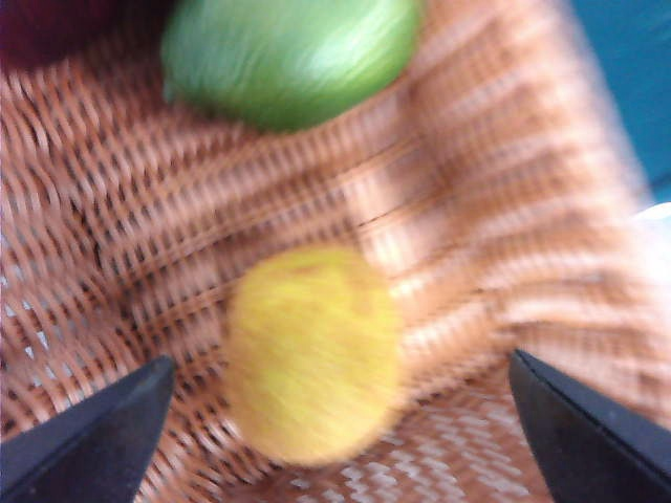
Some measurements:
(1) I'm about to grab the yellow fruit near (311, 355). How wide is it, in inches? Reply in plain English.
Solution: My estimate is 2.2 inches.
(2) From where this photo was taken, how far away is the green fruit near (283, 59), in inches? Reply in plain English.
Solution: Approximately 5.3 inches.
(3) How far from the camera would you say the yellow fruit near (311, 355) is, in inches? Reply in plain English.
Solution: 5.4 inches or so.
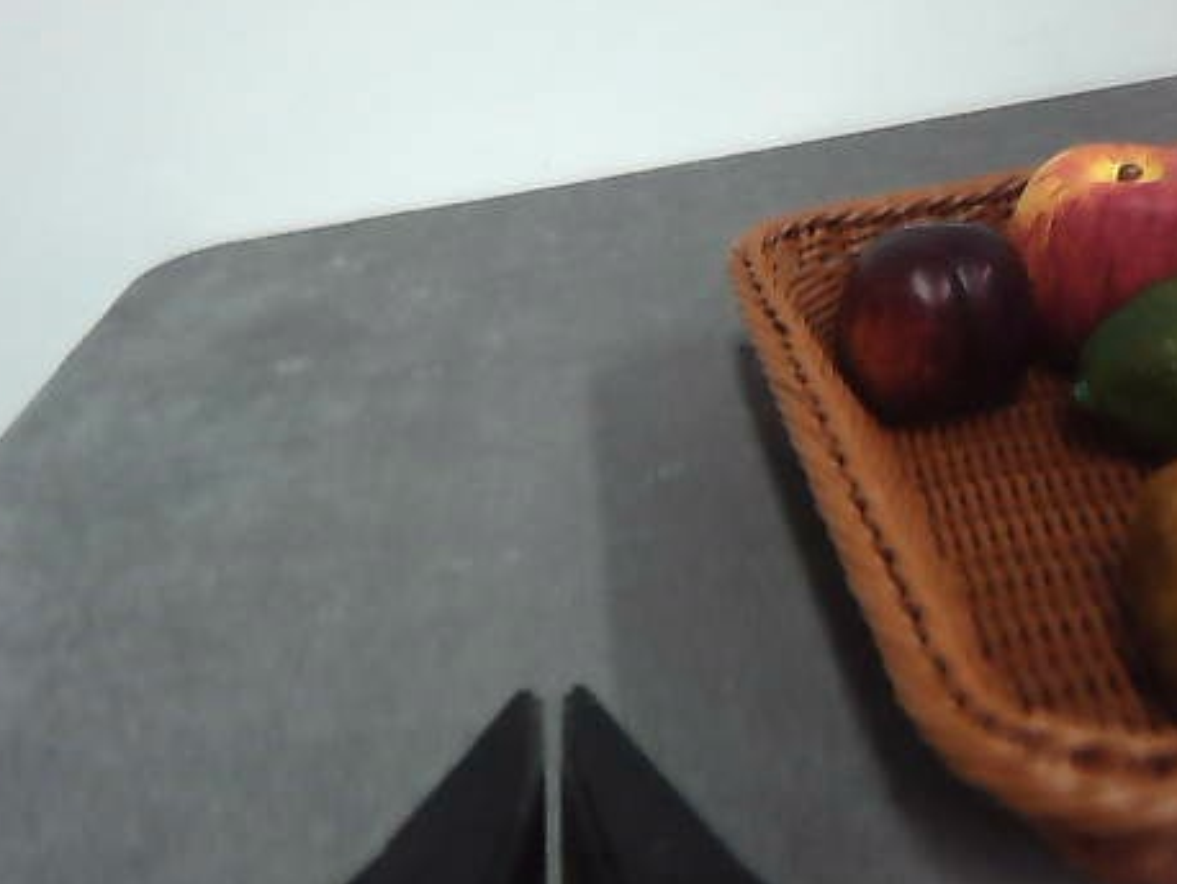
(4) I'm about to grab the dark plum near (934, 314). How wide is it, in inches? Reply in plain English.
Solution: My estimate is 2.4 inches.
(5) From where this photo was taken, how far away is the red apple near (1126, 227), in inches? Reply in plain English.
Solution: Approximately 14.1 inches.
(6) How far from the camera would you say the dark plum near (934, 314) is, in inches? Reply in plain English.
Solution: 14.1 inches or so.
